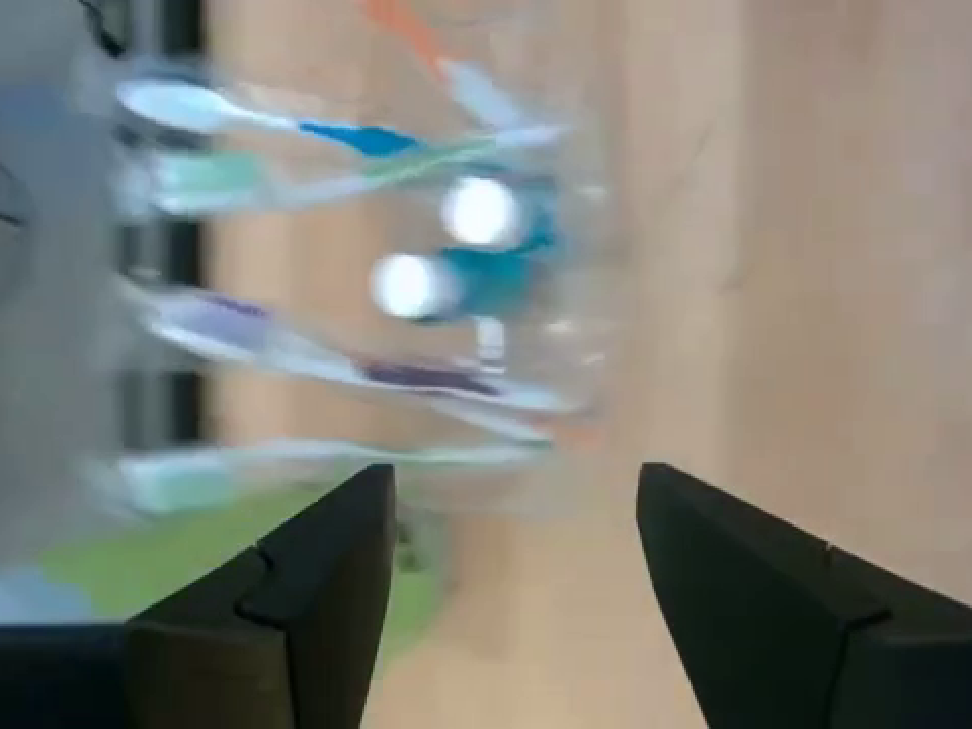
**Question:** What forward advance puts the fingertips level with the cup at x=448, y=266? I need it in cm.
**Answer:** 12.9 centimeters

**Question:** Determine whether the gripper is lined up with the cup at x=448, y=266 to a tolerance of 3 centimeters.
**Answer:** yes

